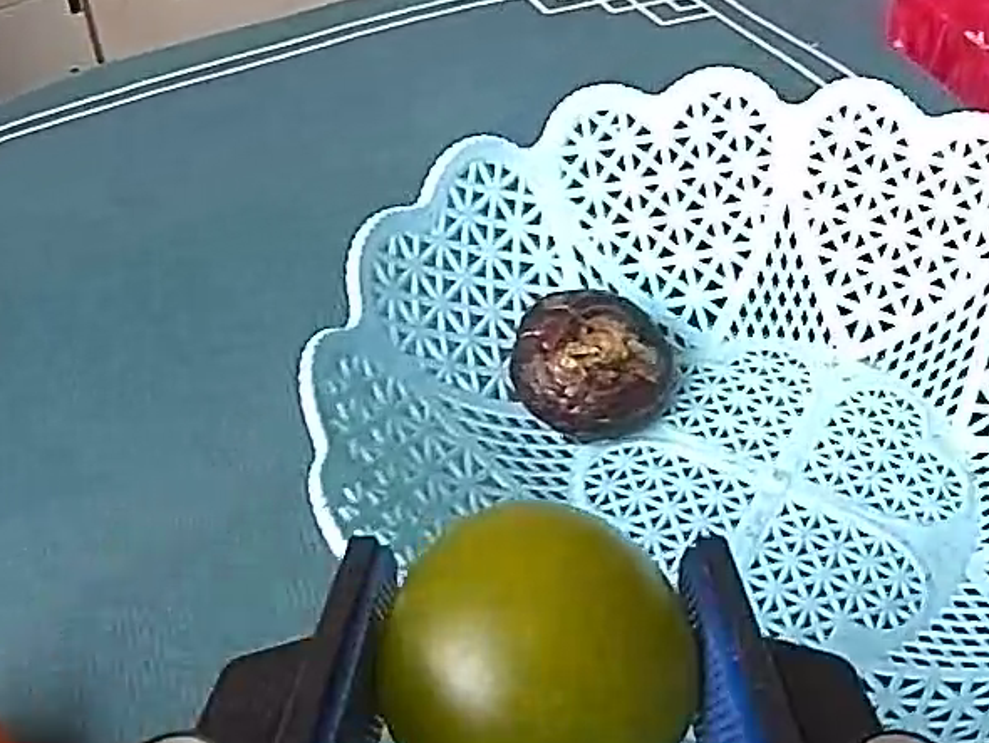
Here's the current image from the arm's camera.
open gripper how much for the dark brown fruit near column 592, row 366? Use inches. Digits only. 1.6
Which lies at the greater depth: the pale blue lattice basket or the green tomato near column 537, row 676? pale blue lattice basket
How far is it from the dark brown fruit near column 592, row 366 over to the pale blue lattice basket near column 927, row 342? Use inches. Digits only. 4.0
